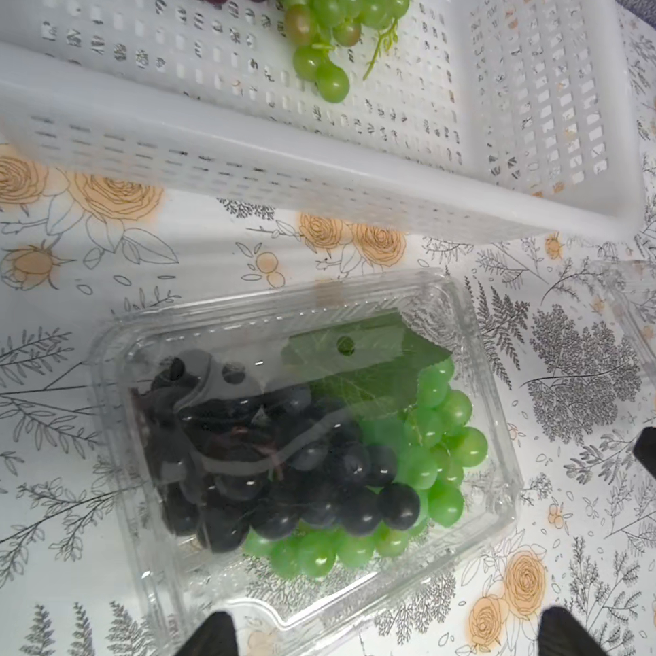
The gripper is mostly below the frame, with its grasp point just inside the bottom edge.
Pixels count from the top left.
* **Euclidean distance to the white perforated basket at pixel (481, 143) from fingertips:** 330mm
